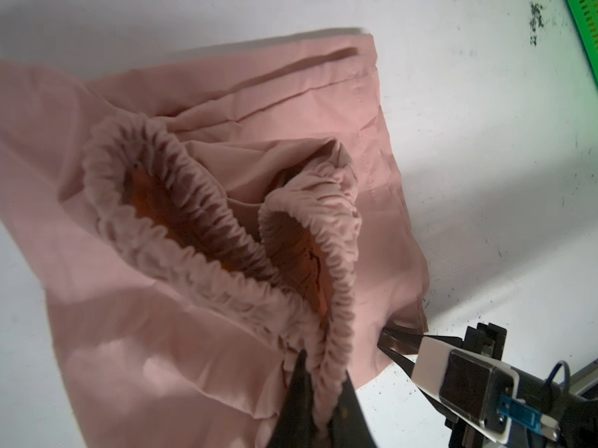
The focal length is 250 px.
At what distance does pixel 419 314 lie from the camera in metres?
0.272

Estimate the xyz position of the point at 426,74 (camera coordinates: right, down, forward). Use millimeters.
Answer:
(137, -150, 258)

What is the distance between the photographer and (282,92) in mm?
208

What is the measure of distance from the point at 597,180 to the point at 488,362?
401 millimetres

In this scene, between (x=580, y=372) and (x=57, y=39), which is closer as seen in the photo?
(x=57, y=39)

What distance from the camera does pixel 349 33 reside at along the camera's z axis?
0.770 feet

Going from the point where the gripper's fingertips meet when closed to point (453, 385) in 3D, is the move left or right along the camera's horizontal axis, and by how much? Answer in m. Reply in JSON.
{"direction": "right", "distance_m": 0.087}

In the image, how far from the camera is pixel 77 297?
17.8 cm

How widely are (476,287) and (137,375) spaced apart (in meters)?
0.360

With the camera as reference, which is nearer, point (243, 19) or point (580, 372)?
point (243, 19)

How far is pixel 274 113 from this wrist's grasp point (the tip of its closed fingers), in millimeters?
178

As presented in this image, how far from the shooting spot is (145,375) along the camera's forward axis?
19.5cm

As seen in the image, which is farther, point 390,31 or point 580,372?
point 580,372

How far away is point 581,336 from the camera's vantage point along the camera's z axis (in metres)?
0.363

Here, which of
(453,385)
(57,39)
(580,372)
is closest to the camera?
(453,385)

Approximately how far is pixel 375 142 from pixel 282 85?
0.099 m

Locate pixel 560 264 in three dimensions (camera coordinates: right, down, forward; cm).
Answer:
(37.6, 5.4, 33.5)

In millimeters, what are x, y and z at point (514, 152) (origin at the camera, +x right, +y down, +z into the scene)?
(272, -85, 295)

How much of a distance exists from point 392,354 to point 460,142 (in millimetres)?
232

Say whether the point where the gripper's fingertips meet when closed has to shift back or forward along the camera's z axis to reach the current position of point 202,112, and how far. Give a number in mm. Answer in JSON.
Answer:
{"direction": "forward", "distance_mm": 91}

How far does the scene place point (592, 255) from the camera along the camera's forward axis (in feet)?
1.144

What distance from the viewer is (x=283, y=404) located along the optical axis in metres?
0.070

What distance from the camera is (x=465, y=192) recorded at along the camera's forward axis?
0.285 meters

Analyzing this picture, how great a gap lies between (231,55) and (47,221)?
0.163 meters

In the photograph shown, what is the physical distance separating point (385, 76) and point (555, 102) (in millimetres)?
255

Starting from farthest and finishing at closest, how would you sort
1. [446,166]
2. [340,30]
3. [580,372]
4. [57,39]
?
[580,372], [446,166], [340,30], [57,39]

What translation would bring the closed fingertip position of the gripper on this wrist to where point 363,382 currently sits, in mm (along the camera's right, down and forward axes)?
(65, 114, 181)
